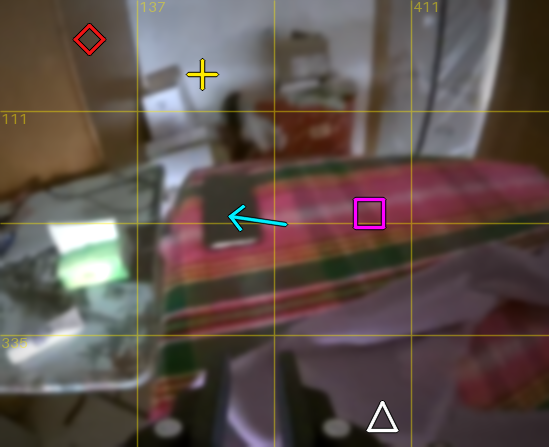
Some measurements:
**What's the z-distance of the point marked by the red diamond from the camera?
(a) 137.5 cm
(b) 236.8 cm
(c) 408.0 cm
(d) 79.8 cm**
(d) 79.8 cm

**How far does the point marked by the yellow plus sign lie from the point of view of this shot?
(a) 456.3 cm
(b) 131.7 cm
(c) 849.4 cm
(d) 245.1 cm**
(b) 131.7 cm

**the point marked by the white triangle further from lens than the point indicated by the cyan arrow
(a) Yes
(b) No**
(b) No

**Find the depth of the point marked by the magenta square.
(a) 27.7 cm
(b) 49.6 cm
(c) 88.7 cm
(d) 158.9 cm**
(b) 49.6 cm

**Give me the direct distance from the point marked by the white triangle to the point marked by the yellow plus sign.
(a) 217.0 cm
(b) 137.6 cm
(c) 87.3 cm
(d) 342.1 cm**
(b) 137.6 cm

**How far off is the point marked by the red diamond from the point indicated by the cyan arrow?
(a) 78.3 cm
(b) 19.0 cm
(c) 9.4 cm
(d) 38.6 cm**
(a) 78.3 cm

